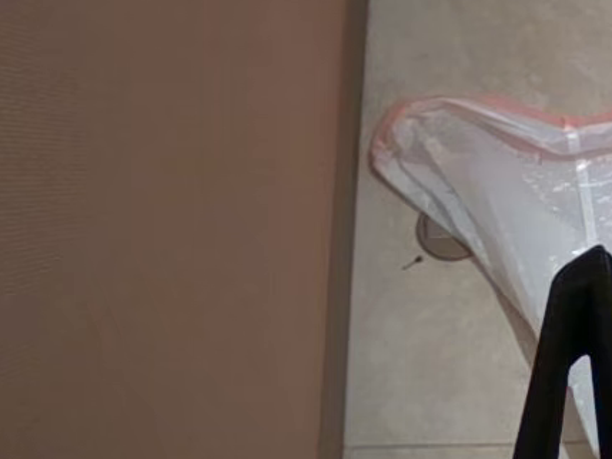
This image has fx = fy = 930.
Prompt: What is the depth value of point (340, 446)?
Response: 67.8 cm

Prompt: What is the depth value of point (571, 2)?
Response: 87.1 cm

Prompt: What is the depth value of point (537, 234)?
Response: 71.1 cm

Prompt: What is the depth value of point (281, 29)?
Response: 60.7 cm

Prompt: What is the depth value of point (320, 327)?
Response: 65.1 cm

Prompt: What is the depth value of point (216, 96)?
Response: 48.8 cm

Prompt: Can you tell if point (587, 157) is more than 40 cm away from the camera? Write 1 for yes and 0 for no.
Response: 1

